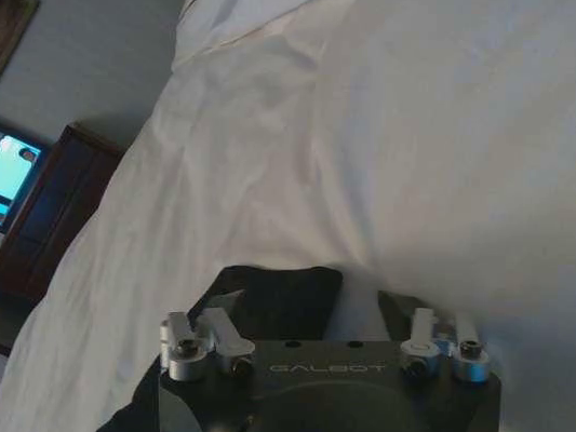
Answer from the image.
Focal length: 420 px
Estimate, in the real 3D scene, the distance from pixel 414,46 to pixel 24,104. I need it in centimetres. 322.3 cm
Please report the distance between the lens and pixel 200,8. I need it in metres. 0.800 m
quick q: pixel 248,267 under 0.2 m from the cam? nope
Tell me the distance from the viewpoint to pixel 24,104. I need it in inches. 110.6 in
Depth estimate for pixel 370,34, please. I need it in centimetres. 28.1 cm
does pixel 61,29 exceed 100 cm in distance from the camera yep
